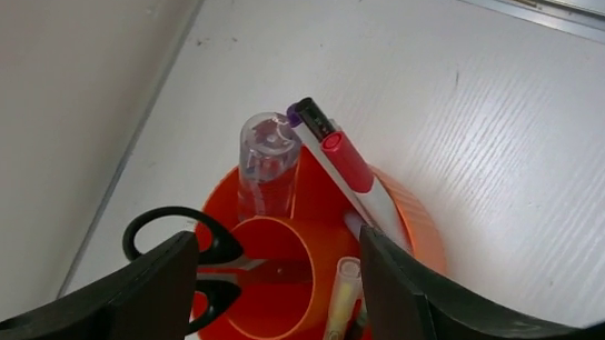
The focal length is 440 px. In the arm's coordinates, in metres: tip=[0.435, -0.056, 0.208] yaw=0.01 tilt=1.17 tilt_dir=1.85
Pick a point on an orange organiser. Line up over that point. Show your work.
Orange organiser: pixel (287, 333)
Spot straight below the gripper: (429, 257)
Offset right in the picture ~ -0.037 m
Offset up in the picture ~ -0.039 m
Picture right, in the arm's axes = (cos(yaw), sin(yaw)) = (cos(0.01), sin(0.01)) = (1.000, 0.010)
Picture up, in the arm's axes = (-sin(yaw), cos(yaw)) = (-0.010, 1.000)
Move = offset right * picture right + offset up * picture up = -0.037 * (1.000, 0.010) + (-0.039) * (-0.010, 1.000) = (-0.037, -0.039) m
New position = tip + move = (0.435, -0.056) + (-0.037, -0.039) = (0.398, -0.095) m
Length of the move = sqrt((-0.037)**2 + (-0.039)**2) = 0.054 m
Lined up to begin with (within 0.02 m)? 0.054 >= 0.02, so no
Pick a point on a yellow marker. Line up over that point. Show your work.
Yellow marker: pixel (347, 285)
Spot straight below the gripper: (429, 257)
Offset right in the picture ~ -0.009 m
Offset up in the picture ~ -0.016 m
Picture right, in the arm's axes = (cos(yaw), sin(yaw)) = (cos(0.01), sin(0.01)) = (1.000, 0.010)
Picture up, in the arm's axes = (-sin(yaw), cos(yaw)) = (-0.010, 1.000)
Move = offset right * picture right + offset up * picture up = -0.009 * (1.000, 0.010) + (-0.016) * (-0.010, 1.000) = (-0.009, -0.016) m
New position = tip + move = (0.435, -0.056) + (-0.009, -0.016) = (0.426, -0.072) m
Length of the move = sqrt((-0.009)**2 + (-0.016)**2) = 0.018 m
Lined up to begin with (within 0.02 m)? 0.018 < 0.02, so yes
